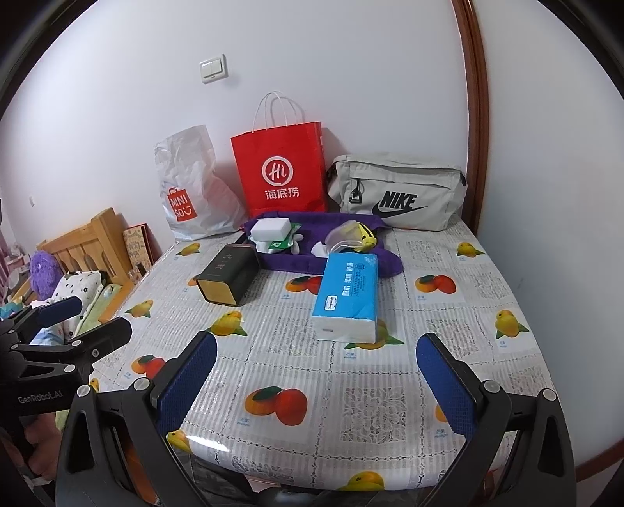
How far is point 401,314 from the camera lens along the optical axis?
37.7cm

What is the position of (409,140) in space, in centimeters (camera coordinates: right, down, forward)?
(28.4, -38.4, 63.0)

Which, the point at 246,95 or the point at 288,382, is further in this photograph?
the point at 246,95

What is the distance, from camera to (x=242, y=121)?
624 millimetres

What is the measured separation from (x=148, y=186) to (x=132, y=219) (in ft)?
0.71

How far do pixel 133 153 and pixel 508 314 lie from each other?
1246 millimetres

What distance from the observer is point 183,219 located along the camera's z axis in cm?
61.1

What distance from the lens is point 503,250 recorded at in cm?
56.4

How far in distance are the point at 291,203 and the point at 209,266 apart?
1.029 ft

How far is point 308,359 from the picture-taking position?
32.6cm

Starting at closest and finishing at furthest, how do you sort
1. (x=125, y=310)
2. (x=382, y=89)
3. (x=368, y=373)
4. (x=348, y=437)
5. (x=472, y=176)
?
(x=348, y=437), (x=368, y=373), (x=125, y=310), (x=382, y=89), (x=472, y=176)

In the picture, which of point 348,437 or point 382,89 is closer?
point 348,437

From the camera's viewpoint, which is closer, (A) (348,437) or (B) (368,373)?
(A) (348,437)

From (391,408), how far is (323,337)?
0.479 ft

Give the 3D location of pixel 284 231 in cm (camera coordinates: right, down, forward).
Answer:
(-7.2, -7.6, 52.6)

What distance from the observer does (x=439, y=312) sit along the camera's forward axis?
36.5 cm

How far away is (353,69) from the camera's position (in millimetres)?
517

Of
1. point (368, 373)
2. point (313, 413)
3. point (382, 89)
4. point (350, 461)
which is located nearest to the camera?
point (350, 461)

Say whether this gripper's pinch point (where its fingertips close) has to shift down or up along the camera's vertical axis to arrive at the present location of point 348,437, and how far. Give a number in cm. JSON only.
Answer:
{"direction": "down", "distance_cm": 16.4}

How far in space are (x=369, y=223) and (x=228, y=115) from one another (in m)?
0.55

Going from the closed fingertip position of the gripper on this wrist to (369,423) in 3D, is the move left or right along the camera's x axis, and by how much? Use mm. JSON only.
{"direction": "right", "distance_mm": 61}

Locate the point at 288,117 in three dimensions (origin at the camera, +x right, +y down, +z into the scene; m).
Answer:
(-0.088, -0.440, 0.618)

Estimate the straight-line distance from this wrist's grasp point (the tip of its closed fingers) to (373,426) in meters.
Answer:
0.20

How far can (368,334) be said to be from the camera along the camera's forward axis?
0.33 metres

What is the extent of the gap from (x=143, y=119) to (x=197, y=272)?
2.182 feet

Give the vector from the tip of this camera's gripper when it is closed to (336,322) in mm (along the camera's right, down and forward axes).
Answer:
(25, 42, 193)

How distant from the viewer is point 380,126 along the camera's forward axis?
617 mm
